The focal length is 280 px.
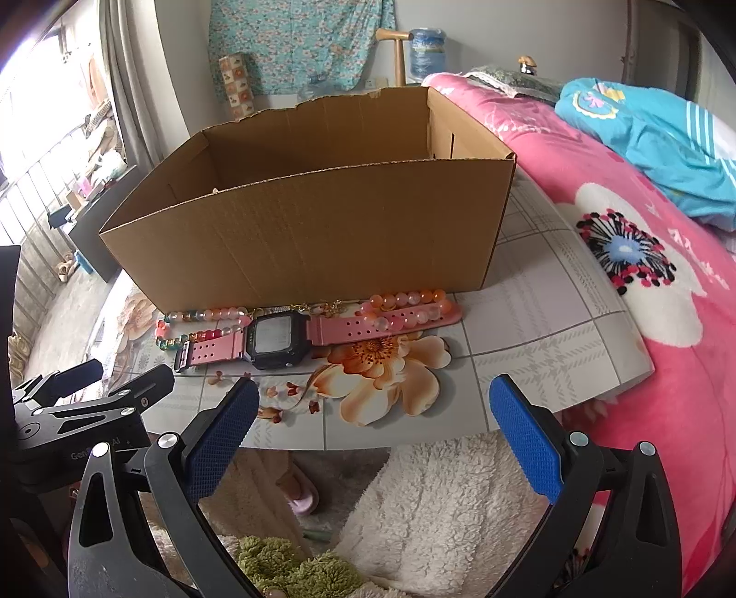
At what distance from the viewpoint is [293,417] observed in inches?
8.61

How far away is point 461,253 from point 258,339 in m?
0.19

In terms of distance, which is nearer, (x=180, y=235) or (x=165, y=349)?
(x=180, y=235)

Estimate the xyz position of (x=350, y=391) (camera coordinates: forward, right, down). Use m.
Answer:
(0.230, -0.021, 0.073)

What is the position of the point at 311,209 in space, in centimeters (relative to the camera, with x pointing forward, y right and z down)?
(18.3, -4.4, -6.4)

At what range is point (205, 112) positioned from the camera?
136.5 centimetres

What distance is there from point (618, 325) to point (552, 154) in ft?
1.22

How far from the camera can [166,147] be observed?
1.30m

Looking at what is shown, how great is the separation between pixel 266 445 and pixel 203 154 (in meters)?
0.39

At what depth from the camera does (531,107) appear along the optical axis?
1.923 feet

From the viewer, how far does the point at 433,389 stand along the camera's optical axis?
0.22 m

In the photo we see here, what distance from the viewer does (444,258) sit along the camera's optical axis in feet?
0.76

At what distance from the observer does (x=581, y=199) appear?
314 millimetres

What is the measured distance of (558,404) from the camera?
190mm

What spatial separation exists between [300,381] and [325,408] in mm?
35

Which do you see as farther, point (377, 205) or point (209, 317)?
point (209, 317)

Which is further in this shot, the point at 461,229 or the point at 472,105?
the point at 472,105

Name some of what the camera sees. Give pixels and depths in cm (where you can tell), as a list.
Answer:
- open cardboard box (321, 229): 20.0 cm
- small table (543, 303): 24.1 cm
- pink quilt (644, 257)
- fluffy white fabric (437, 514)
- pink-strapped digital watch (275, 338): 23.8 cm
- blue garment (652, 137)
